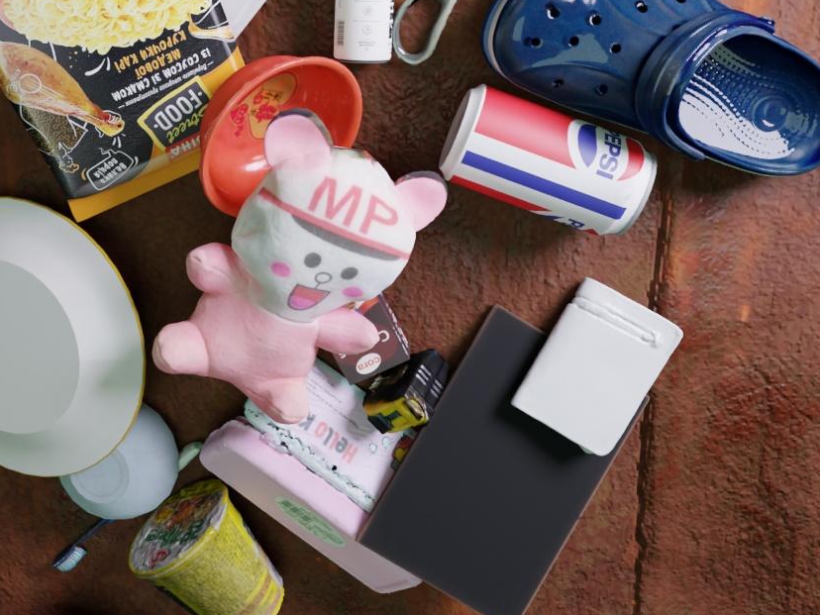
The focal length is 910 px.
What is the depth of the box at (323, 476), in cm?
73.6
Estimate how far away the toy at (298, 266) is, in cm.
62.9
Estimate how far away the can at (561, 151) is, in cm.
62.9
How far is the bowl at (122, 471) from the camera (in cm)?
74.3
